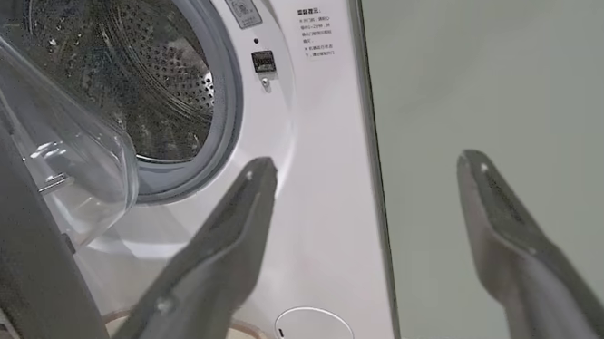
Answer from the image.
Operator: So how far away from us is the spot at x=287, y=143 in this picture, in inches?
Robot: 19.3 in
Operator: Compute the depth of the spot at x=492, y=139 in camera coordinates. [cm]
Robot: 41.7 cm
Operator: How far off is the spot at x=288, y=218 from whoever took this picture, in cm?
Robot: 53.2 cm
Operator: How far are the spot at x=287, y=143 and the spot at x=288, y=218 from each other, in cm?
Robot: 9.4 cm
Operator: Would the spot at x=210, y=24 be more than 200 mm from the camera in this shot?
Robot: Yes
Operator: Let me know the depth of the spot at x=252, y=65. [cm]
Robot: 45.5 cm
